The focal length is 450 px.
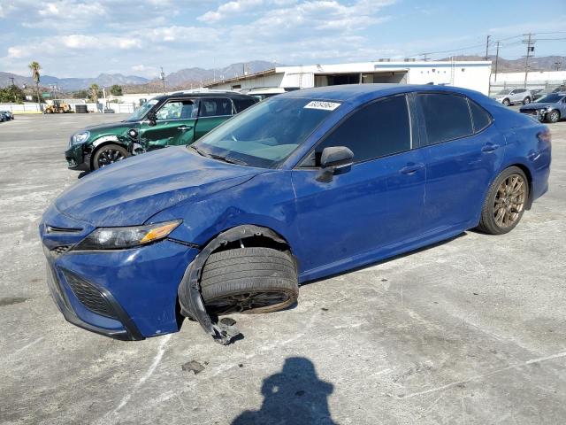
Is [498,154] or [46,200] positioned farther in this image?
[46,200]

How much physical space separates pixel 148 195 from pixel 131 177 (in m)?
0.57

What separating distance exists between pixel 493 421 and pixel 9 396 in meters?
2.60

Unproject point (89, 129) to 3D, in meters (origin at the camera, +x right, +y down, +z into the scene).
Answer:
(-3.77, -1.61, 8.84)

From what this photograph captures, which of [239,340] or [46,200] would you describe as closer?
[239,340]

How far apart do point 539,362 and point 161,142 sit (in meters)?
7.64

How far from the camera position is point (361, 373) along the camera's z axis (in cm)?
265

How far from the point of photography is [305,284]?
3.84m

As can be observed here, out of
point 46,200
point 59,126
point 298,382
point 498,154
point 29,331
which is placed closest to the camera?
point 298,382

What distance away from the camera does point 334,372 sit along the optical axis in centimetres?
266

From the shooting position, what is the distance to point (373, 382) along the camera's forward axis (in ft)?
8.42

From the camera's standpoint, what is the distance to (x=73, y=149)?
8664mm

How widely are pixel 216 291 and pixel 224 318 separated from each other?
47cm

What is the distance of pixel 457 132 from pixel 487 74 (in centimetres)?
5566

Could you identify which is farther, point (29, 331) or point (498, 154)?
point (498, 154)

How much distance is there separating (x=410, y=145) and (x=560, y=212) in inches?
129

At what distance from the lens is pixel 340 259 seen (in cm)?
347

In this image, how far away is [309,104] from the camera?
382 cm

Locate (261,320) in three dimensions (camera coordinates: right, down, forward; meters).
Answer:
(-0.16, 0.79, 3.29)

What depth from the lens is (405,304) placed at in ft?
11.4

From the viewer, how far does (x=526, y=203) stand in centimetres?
503

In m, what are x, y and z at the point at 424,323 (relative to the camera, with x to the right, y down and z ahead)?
(0.99, 0.78, 3.19)

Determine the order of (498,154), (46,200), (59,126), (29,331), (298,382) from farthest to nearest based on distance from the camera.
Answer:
(59,126)
(46,200)
(498,154)
(29,331)
(298,382)
